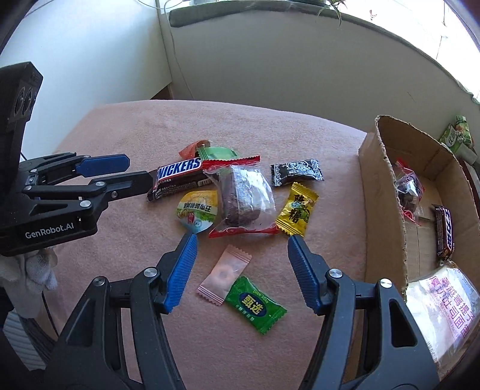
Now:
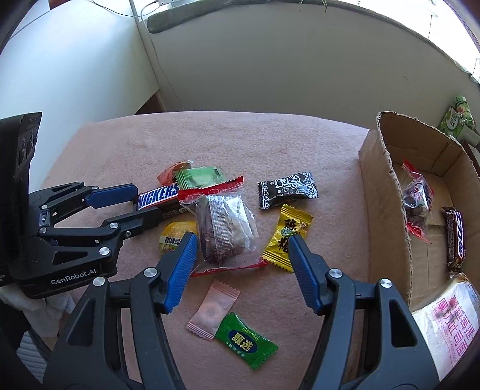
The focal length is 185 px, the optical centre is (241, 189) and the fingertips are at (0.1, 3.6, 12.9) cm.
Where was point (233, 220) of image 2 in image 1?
[253, 186]
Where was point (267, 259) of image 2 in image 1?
[279, 226]
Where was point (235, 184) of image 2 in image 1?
[253, 162]
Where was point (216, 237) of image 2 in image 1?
[237, 199]
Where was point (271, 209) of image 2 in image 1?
[282, 187]
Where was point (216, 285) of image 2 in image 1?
[230, 249]
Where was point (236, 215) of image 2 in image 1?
[255, 183]
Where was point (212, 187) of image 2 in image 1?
[233, 160]
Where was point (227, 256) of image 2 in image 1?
[246, 216]
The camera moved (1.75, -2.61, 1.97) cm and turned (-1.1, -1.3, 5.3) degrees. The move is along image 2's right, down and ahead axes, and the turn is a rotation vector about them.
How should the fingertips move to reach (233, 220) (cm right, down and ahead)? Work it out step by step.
Match in image 1: (253, 186)
Lens distortion: small
With the camera's turn undone = (253, 186) rotated by (1.1, 1.3, -5.3) degrees = (257, 181)
Shift in y = 181 - 220 = -39 px
Pixels from centre = 181 - 189 = -8 px
Depth = (focal length * move down - pixels from centre * move ahead) / shift = (185 * (-2.61) - (-8) * 1.97) / (-39) = (-482.85 - (-15.76)) / (-39) = -467.09 / (-39) = 12.0 cm
Right of the camera = (x - centre x) * depth / focal length = (233 - 241) * 12.0 / 185 = -0.5 cm
Down from the camera = (y - centre y) * depth / focal length = (220 - 189) * 12.0 / 185 = 2.0 cm
Offset = (right, down, depth) - fingertips = (-0.5, 2.0, 12.0) - (0.1, 3.6, 12.9) = (-0.6, -1.6, -0.9) cm
Between the fingers? maybe
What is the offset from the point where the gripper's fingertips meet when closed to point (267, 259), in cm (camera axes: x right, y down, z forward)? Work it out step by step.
Match in image 1: (279, 226)
Lens distortion: small
With the camera's turn undone = (279, 226) rotated by (1.1, 1.3, -5.3) degrees = (286, 219)
Shift in y = 219 - 259 = -40 px
Pixels from centre = 219 - 189 = 30 px
Depth = (focal length * move down - pixels from centre * move ahead) / shift = (185 * (-2.61) - 30 * 1.97) / (-40) = (-482.85 - 59.1) / (-40) = -541.95 / (-40) = 13.5 cm
Right of the camera ~ 2.1 cm
Down from the camera ~ 5.5 cm
Offset = (right, down, depth) - fingertips = (2.1, 5.5, 13.5) - (0.1, 3.6, 12.9) = (2.0, 1.9, 0.6) cm
Between the fingers? no
